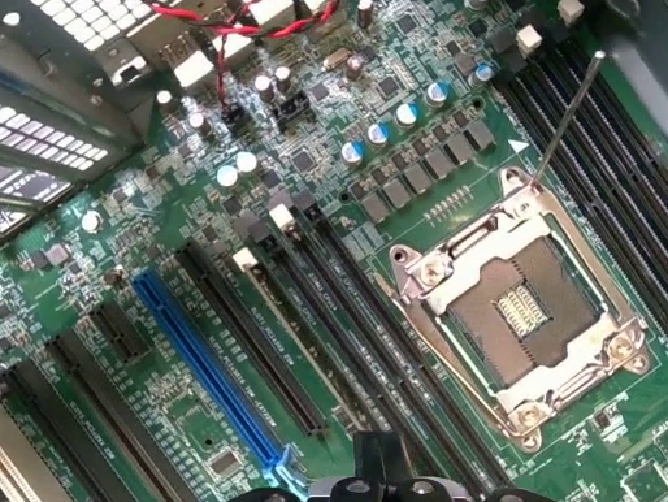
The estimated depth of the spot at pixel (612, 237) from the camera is 20.6 cm.
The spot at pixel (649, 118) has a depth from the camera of 21.1 cm.
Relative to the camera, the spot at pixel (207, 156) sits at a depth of 20.8 cm.
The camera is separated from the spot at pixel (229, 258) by 20.8 cm.
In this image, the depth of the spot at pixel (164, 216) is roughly 20.7 cm.
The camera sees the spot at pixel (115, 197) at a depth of 20.6 cm.
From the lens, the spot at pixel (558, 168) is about 20.5 cm away.
